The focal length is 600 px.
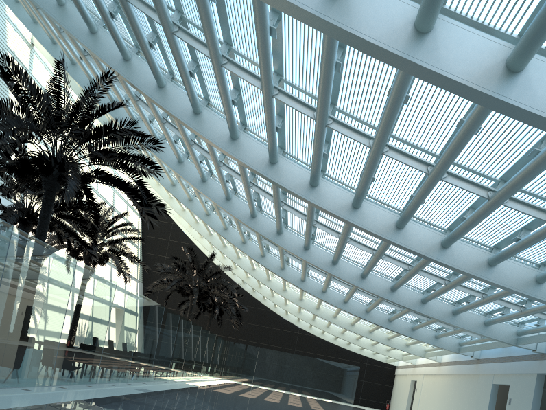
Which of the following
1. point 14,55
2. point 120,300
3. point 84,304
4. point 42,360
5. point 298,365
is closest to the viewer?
point 42,360

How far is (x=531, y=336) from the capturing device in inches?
645

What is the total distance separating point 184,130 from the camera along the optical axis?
15321mm

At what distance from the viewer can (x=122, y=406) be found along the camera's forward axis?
10764 mm

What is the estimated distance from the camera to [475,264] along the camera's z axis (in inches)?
469

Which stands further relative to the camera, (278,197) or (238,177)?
(238,177)

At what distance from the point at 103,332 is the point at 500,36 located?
440 inches

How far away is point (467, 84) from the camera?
245 inches

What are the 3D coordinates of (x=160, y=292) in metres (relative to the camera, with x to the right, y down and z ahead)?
(-8.18, 6.24, 43.07)

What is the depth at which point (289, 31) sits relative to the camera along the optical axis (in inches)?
337

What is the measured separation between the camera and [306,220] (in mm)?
15152

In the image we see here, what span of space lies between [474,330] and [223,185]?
8.44 metres

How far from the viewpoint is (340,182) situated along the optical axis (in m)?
12.6

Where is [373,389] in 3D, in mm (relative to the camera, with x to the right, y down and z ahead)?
(7114, 12779, 40669)

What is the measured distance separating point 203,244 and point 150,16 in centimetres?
2754

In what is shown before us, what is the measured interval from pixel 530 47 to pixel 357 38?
1.60 meters

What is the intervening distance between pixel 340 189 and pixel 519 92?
6.36m

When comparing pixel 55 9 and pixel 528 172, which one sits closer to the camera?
pixel 528 172

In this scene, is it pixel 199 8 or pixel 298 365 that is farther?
pixel 298 365

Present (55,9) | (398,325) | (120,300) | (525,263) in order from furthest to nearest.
(398,325), (120,300), (55,9), (525,263)

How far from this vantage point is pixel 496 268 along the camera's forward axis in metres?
11.9

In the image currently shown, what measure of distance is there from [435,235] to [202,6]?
6.32m

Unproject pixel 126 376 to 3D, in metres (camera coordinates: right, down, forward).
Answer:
(-4.31, 4.96, 16.84)
